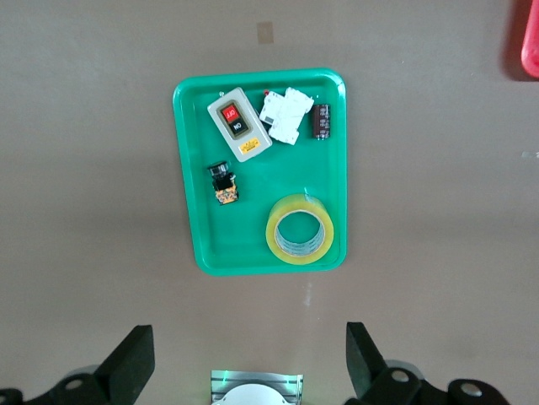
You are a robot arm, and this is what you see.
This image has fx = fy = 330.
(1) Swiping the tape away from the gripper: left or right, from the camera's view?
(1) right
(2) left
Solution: (1)
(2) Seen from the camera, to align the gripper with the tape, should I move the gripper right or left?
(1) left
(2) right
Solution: (2)
